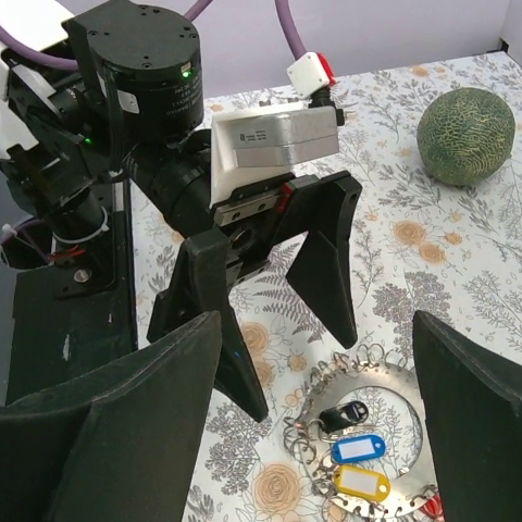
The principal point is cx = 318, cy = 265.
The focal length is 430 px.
<question>Determine the 3D coordinates of the black tag in the camera frame, defined as x forward, y left, z up, and express them in centimeters.</question>
<answer>(39.8, -2.5, -14.0)</answer>
<question>What is the camera-relative position of the green ball, in centimeters, with the axes x forward, y left, z up?</question>
<answer>(49.7, -17.3, 16.1)</answer>
<question>What is the position of the blue key in centimeters, measured from the camera along the axes x forward, y left, z up?</question>
<answer>(37.7, -2.9, -16.4)</answer>
